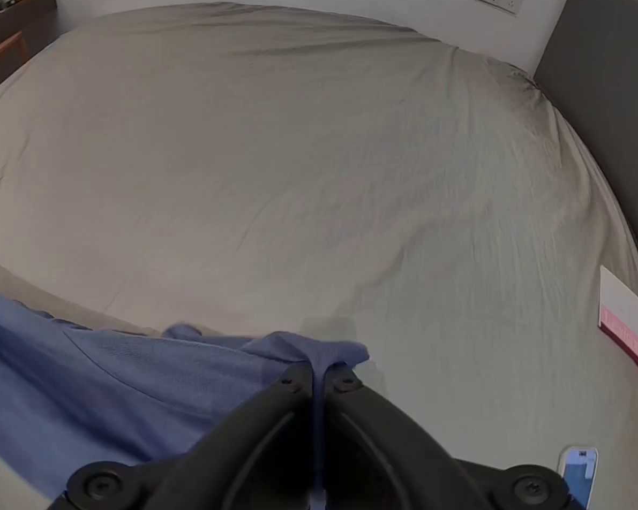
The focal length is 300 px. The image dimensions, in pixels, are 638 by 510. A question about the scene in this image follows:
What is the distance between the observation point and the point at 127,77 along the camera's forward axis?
538 millimetres

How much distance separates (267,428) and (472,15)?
1280 mm

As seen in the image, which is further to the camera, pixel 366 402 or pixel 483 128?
pixel 483 128

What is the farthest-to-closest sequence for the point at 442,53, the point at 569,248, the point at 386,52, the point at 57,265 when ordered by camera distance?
the point at 442,53
the point at 386,52
the point at 569,248
the point at 57,265

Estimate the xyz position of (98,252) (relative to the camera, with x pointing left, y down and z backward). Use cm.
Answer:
(27.7, 0.1, -31.9)

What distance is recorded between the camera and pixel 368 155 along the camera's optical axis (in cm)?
45.4

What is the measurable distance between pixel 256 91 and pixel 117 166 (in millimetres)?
297

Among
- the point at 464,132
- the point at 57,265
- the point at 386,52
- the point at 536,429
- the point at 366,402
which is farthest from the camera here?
the point at 386,52

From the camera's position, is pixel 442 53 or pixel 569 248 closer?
pixel 569 248

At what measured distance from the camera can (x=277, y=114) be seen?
488 millimetres

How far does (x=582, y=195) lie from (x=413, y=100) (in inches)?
17.05

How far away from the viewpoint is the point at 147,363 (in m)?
0.24

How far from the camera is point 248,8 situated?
0.84 meters

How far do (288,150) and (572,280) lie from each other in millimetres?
499

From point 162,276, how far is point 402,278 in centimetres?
27.6

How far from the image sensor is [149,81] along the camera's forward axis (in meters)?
0.53

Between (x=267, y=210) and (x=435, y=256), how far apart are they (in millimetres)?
222

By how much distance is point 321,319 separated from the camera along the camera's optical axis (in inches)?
12.32

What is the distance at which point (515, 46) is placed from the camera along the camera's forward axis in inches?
32.22

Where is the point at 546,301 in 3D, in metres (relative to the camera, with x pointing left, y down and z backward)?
(-0.322, 0.071, -0.351)

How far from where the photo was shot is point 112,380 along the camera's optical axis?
0.756 ft

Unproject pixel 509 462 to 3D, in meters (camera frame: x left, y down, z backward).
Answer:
(-0.208, 0.234, -0.243)

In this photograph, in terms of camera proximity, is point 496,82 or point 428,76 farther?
point 496,82
